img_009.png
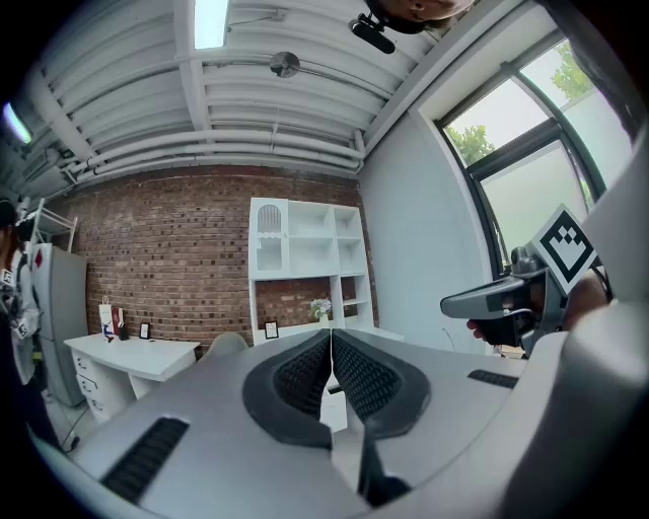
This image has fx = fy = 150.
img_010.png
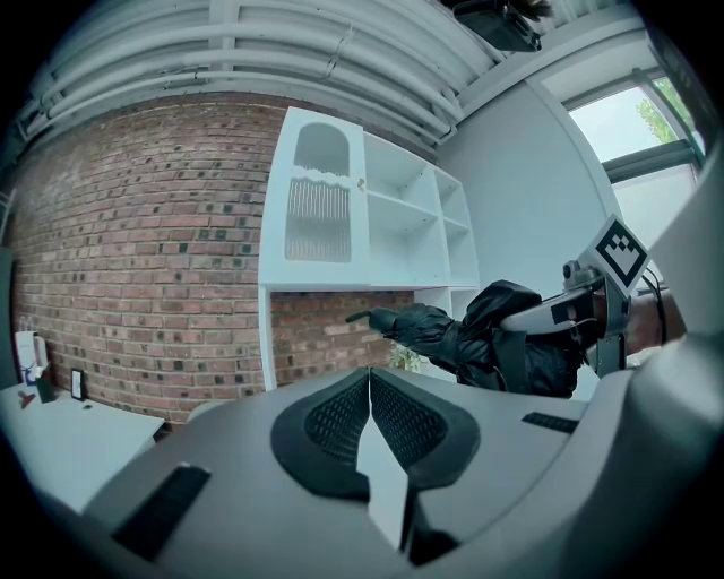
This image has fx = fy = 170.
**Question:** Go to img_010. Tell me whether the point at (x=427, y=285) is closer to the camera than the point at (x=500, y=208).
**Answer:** Yes

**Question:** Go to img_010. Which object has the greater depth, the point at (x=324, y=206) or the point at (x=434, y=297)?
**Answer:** point at (x=434, y=297)

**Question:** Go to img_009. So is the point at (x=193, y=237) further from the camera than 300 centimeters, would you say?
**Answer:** No

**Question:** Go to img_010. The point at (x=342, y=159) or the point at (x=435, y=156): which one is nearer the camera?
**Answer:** point at (x=342, y=159)

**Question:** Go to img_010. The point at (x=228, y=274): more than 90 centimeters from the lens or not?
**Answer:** No

